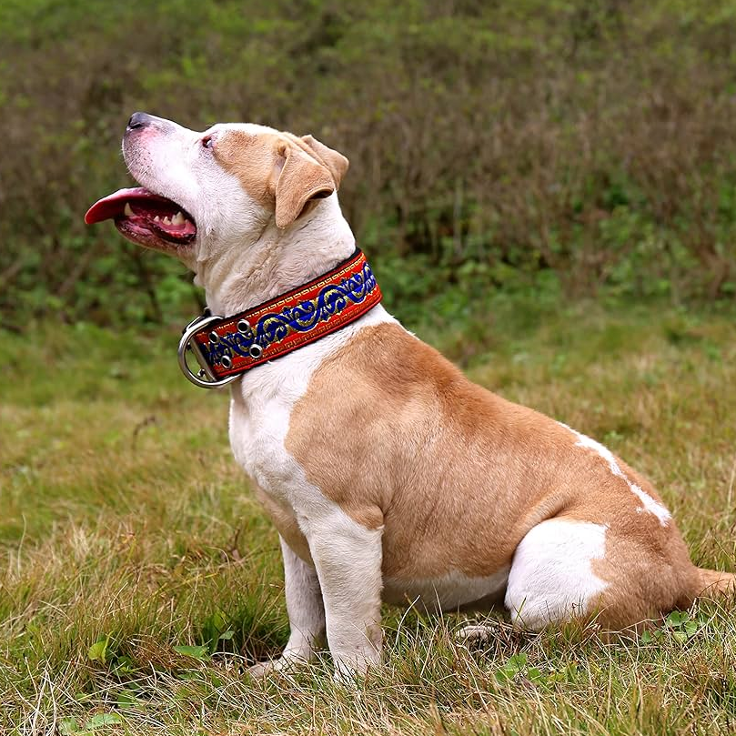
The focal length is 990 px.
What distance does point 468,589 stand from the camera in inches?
124

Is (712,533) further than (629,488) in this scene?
Yes

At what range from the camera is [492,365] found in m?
7.42

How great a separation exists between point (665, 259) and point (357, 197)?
9.24 ft

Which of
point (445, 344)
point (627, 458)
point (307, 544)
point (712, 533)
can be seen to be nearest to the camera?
point (307, 544)

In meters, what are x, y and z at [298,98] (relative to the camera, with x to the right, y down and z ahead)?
(-0.76, -2.95, 10.80)

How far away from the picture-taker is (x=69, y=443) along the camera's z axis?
19.6ft

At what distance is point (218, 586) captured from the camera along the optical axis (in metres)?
3.55

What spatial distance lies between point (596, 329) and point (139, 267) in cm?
415

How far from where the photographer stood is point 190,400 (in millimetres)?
7394

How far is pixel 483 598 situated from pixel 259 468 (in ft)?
2.84

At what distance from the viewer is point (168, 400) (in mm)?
7343

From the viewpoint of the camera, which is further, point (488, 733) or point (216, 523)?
point (216, 523)

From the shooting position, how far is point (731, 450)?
4916mm

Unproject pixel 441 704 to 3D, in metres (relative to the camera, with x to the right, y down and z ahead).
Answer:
(0.20, 0.93, 2.71)

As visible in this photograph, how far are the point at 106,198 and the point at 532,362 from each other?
184 inches

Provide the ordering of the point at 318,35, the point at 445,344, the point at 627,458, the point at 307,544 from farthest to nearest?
the point at 318,35
the point at 445,344
the point at 627,458
the point at 307,544

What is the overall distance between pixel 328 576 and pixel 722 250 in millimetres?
6651

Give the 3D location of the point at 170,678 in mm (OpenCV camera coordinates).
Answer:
(-614, 965, 3064)

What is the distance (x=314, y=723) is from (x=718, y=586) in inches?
57.7

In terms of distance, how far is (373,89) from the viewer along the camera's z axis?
10.3 metres

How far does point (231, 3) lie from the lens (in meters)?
16.8

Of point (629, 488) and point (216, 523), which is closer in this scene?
point (629, 488)
